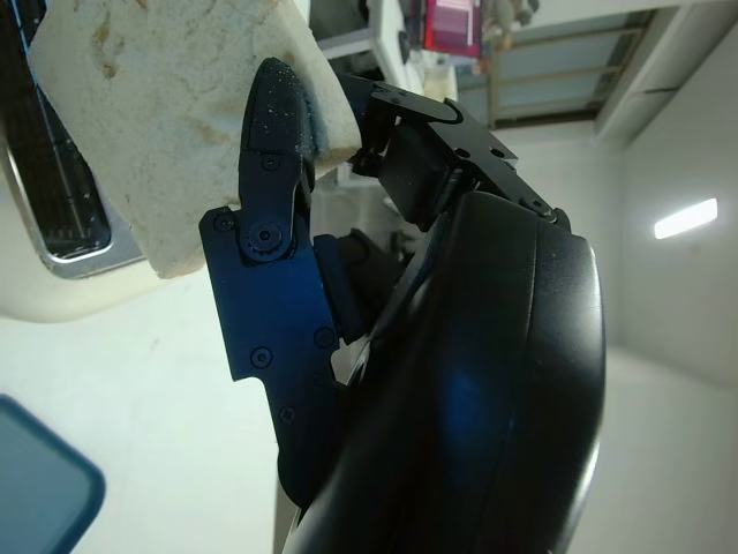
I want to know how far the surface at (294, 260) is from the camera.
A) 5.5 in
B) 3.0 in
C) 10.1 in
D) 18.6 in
B)
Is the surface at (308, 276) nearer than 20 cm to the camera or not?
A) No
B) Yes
B)
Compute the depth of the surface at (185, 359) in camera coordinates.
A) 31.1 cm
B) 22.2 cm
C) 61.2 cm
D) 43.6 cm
D)
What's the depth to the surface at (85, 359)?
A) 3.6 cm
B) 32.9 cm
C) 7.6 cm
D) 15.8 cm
B)
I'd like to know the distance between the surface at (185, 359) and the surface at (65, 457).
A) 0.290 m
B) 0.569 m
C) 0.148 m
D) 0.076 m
C)
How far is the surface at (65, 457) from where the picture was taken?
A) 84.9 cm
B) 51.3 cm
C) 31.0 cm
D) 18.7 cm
C)
